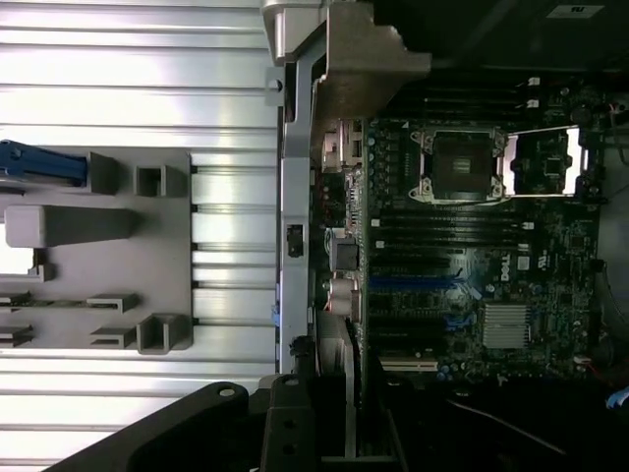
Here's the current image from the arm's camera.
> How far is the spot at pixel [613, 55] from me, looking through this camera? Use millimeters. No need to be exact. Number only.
334
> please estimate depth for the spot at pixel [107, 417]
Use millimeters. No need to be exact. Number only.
414
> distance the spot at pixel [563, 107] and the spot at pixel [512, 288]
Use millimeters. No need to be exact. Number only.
184
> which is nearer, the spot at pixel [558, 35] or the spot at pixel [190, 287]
spot at pixel [558, 35]
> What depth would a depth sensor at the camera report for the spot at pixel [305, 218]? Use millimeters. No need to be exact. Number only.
232
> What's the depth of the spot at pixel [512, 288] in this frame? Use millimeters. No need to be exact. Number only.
387
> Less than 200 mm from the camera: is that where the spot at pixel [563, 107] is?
No
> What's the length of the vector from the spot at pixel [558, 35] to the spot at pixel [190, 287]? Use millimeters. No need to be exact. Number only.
395
